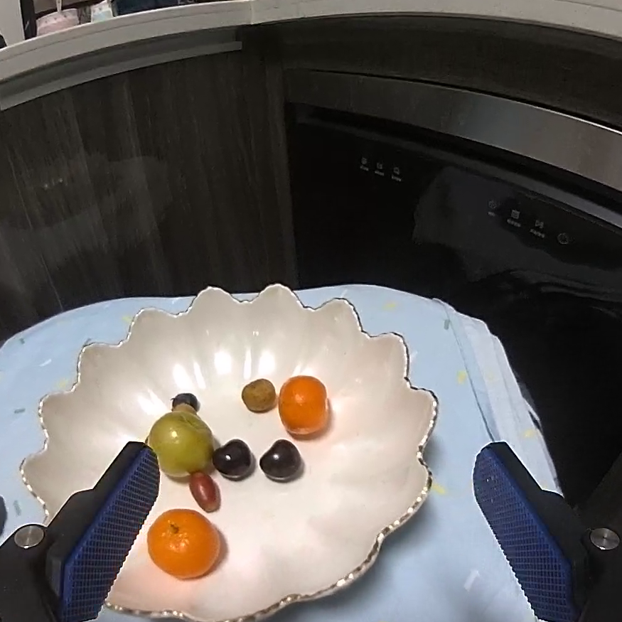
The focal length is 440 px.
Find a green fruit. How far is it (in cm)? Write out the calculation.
Position in the image: (181, 441)
Opposite edges: (166, 414), (198, 471)
Apparent span = √((198 − 166)² + (471 − 414)²) = 65 px
Real span ≈ 4.5 cm
Distance from the camera = focal length × real span / apparent span = 440 × 4.5 / 65 = 30.5 cm
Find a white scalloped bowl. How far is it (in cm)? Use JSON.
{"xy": [296, 541], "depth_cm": 26.0}
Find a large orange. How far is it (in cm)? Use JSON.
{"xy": [185, 544], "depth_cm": 23.0}
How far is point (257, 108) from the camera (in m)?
0.626
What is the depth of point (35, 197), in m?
0.480
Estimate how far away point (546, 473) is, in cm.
27.8
